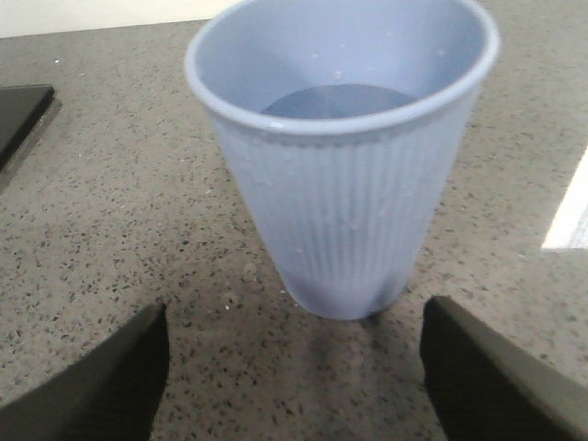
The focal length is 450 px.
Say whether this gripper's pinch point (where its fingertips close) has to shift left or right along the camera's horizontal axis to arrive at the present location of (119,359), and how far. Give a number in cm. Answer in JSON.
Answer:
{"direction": "left", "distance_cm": 3.4}

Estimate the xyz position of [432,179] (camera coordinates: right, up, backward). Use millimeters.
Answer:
(37, 9, -123)

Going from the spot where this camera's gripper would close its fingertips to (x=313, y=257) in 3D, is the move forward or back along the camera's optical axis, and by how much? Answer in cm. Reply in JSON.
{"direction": "forward", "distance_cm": 2.6}

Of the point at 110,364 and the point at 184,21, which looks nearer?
the point at 110,364

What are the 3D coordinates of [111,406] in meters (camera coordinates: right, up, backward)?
(-0.033, -0.035, -0.081)

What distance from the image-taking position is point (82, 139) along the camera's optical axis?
0.967 ft

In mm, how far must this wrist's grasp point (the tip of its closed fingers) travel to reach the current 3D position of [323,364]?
61

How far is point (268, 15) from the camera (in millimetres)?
152

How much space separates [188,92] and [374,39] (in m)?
0.197

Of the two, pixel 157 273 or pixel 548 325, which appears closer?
pixel 548 325

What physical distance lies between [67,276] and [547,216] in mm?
226

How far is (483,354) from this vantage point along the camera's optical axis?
85 mm

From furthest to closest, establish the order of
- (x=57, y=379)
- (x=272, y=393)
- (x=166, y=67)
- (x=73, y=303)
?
(x=166, y=67), (x=73, y=303), (x=272, y=393), (x=57, y=379)

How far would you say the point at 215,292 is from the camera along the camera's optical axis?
20.0 centimetres

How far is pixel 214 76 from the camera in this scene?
134mm

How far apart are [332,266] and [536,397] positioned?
80 mm

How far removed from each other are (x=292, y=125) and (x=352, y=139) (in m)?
0.013

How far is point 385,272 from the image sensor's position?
0.507 feet

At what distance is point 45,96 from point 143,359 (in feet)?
0.959

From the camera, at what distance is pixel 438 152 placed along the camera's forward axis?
0.375 ft

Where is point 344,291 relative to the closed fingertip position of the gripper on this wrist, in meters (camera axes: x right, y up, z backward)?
(0.016, 0.003, -0.043)

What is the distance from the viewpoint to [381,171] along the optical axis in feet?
0.359

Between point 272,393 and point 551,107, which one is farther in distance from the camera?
point 551,107

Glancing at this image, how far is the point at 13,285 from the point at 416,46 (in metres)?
0.206

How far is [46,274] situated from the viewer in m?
0.218

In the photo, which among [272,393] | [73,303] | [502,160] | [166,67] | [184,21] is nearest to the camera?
[272,393]

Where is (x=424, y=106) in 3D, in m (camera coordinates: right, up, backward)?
(0.027, 0.023, -0.098)
